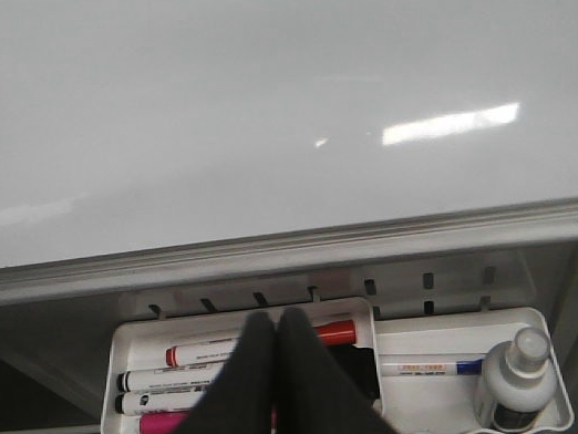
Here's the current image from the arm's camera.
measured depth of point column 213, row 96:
249 mm.
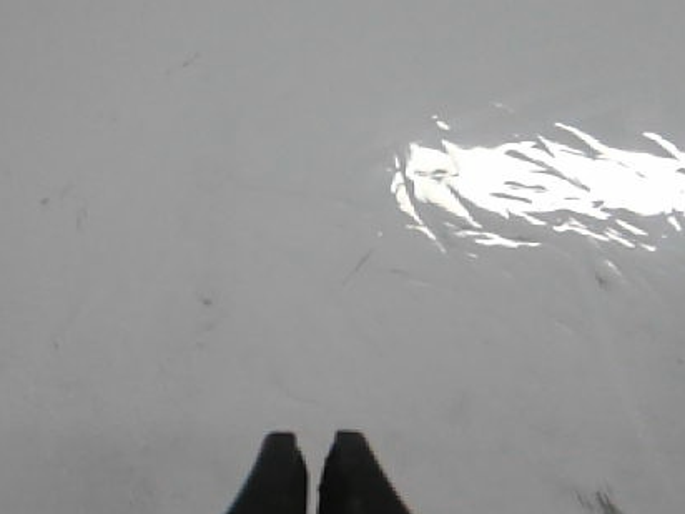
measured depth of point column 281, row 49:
304 mm.
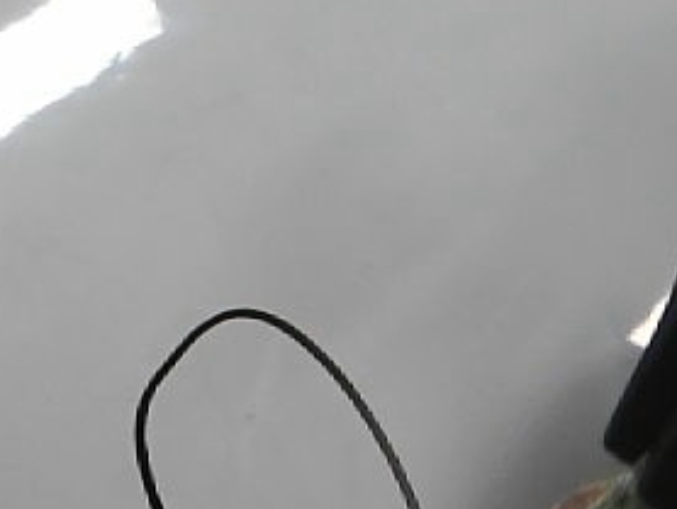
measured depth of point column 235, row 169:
333 mm.
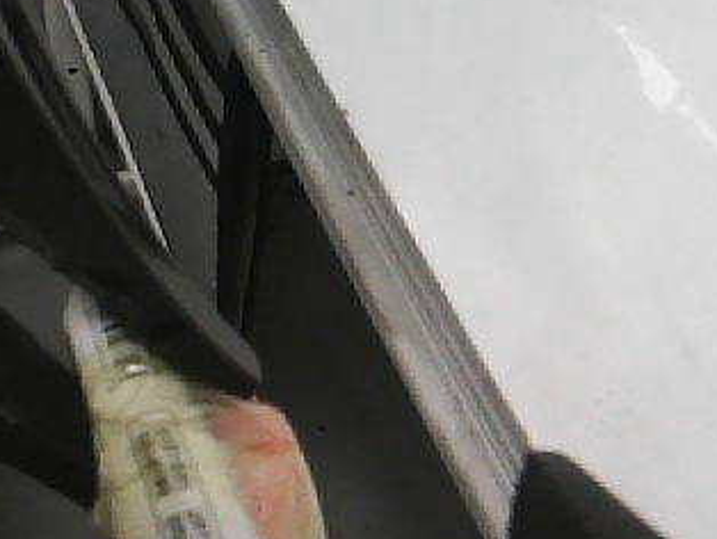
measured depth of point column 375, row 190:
301 mm.
